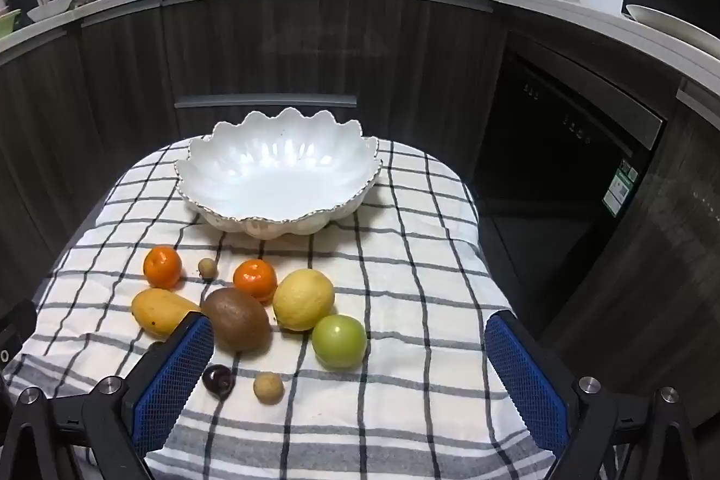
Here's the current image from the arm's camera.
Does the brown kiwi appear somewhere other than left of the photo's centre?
no

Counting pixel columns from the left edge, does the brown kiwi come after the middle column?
no

